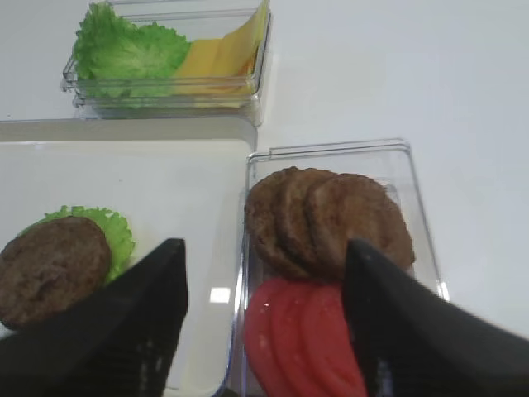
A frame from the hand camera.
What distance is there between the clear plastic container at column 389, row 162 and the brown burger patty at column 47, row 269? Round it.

about 30 cm

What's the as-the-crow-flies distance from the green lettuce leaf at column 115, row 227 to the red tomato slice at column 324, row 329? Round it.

about 20 cm

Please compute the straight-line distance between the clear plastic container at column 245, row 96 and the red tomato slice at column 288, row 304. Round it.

about 20 cm

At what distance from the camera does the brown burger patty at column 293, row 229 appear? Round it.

about 28 cm

